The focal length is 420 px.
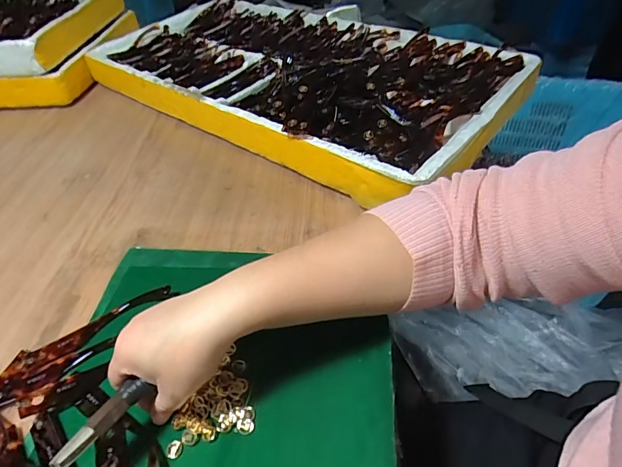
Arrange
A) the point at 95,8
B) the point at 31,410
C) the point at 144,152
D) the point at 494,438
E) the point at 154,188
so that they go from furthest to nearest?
the point at 95,8 > the point at 144,152 > the point at 154,188 > the point at 494,438 > the point at 31,410

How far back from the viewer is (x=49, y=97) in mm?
737

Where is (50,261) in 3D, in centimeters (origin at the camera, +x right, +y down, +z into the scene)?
(-30.1, 3.2, 47.3)

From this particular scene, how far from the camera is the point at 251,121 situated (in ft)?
1.774

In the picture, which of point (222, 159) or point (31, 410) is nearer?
point (31, 410)

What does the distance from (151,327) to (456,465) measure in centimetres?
31.7

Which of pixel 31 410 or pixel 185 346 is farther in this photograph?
pixel 31 410

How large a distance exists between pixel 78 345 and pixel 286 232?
23.5cm

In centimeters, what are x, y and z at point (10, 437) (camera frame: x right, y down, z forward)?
(-23.9, 16.2, 32.6)

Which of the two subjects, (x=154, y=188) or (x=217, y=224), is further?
(x=154, y=188)

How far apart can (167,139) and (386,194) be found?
37.8 centimetres

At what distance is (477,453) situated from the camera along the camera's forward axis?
0.408 meters

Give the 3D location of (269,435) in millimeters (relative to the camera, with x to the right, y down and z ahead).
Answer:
(-31, 152, 315)

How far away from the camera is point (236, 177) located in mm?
541

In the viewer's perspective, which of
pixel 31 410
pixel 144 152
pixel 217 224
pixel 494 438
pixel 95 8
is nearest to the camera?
pixel 31 410

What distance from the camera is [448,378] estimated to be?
2.669 feet

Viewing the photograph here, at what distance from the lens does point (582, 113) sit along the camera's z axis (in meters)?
1.116

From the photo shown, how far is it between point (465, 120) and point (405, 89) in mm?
105

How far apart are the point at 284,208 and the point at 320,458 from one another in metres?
0.281

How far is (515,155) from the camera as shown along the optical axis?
1.226 meters

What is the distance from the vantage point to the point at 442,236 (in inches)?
11.90

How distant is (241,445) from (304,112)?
375 mm

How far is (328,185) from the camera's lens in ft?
1.699
